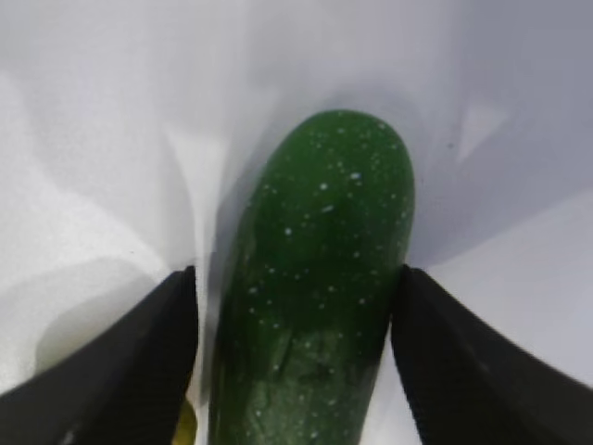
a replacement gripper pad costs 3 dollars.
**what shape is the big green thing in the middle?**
it's long and roughly cylindrical with a rounded end.

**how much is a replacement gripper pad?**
3 dollars

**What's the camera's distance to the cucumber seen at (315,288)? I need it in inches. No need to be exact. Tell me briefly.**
Approximately 4 inches.

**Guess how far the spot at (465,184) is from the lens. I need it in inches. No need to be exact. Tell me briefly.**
Roughly 6 inches from the viewpoint.

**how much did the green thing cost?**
i can't tell what it cost from a photo.

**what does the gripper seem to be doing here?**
grasping or reaching for a green object

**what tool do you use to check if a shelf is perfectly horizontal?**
a spirit level

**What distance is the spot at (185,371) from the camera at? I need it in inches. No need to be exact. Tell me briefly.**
Depth: 4 inches.

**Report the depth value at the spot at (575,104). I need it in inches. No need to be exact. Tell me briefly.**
5 inches, roughly.

